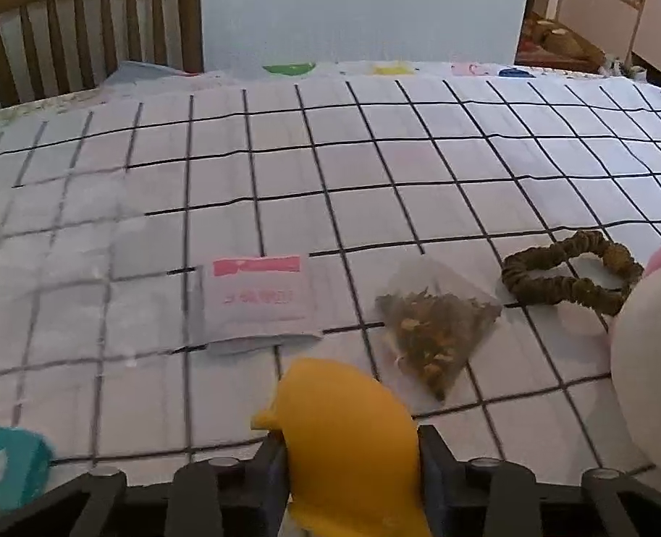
**Which would the camera see as farther away: the checked tablecloth at (287,173) or the pink-and-white sachet at (258,303)?**
the checked tablecloth

**Which would the camera see as farther away: the yellow rubber duck at (345,441) or the wooden chair at (92,21)?**
the wooden chair

**Which would the camera see as farther away: the point at (639,148) or the tea bag at (436,332)?**
the point at (639,148)

**Which would the camera see as farther away: the point at (600,20) or the point at (176,402)?**
the point at (600,20)

**Which would the camera see as farther away: the point at (483,286) or the point at (287,460)?**
the point at (483,286)

**Which would the camera see as farther away: the point at (457,99) or the point at (497,53)?**
the point at (497,53)

